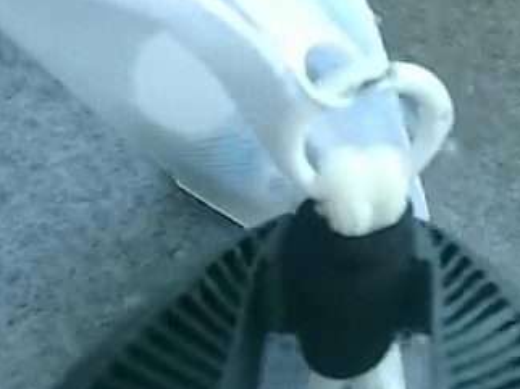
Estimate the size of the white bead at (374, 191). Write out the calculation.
True span ~ 1.5 cm
Opposite edges: (313, 194), (407, 190)
Apparent span = sqrt((407 - 313)**2 + (194 - 190)**2) = 94 px
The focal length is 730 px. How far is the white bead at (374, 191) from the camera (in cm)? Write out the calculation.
Distance from the camera = focal length * true span / apparent span = 730 * 1.5 / 94 = 11.6 cm
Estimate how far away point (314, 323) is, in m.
0.117
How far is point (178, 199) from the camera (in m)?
0.287
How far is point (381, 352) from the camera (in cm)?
12.1
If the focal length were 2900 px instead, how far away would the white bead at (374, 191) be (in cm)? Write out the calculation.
Distance from the camera = focal length * true span / apparent span = 2900 * 1.5 / 94 = 46.3 cm
